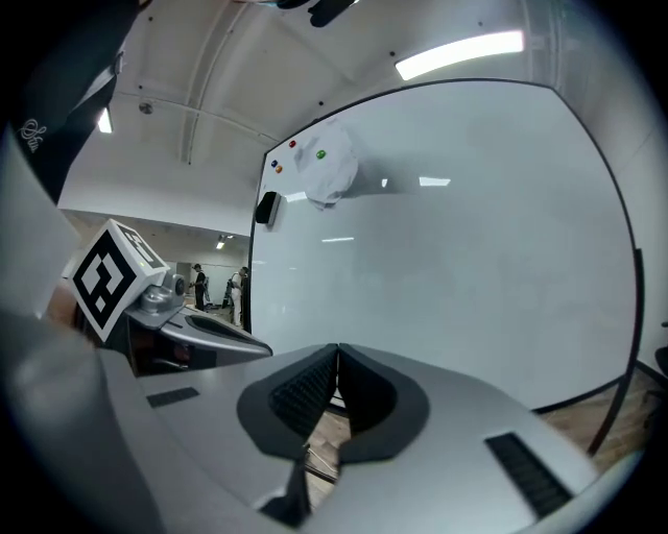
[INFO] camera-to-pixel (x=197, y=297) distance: 10.7ft
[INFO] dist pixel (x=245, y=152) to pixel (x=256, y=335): 9.4ft
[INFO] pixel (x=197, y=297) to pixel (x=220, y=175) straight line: 10.1ft
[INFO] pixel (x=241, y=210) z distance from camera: 8.7ft
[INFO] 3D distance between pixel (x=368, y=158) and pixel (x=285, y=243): 1.1ft
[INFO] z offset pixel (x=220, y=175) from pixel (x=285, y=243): 5.9ft
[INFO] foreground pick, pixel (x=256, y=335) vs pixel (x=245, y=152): Pixel (x=256, y=335)
